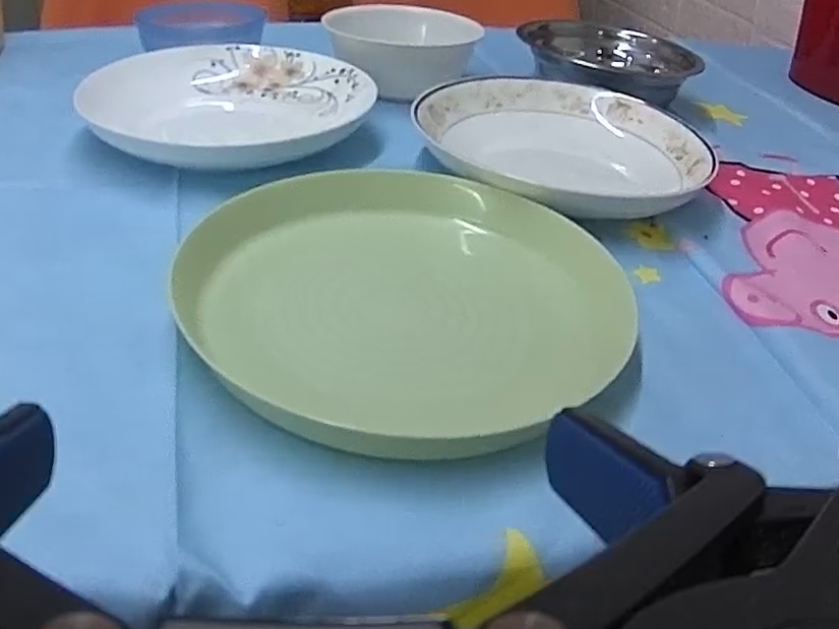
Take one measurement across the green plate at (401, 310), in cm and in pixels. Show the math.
True span ≈ 17.4 cm
Edge pixels: (170, 298), (637, 331)
Apparent span = √((637 - 170)² + (331 - 298)²) = 468 px
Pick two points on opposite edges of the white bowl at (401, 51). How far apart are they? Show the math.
True span ≈ 9.4 cm
Edge pixels: (332, 46), (471, 60)
Apparent span = √((471 - 332)² + (60 - 46)²) = 140 px
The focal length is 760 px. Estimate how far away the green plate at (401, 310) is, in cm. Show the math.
Depth = focal length × true span / apparent span = 760 × 17.4 / 468 = 28.3 cm
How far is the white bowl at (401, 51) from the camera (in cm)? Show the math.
Depth = focal length × true span / apparent span = 760 × 9.4 / 140 = 51.0 cm
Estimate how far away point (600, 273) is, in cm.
29.9
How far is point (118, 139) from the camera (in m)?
0.380
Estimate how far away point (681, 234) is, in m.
0.358
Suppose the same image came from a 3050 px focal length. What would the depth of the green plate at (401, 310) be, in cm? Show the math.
Depth = focal length × true span / apparent span = 3050 × 17.4 / 468 = 113.4 cm
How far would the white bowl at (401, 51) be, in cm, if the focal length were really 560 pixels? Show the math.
Depth = focal length × true span / apparent span = 560 × 9.4 / 140 = 37.6 cm
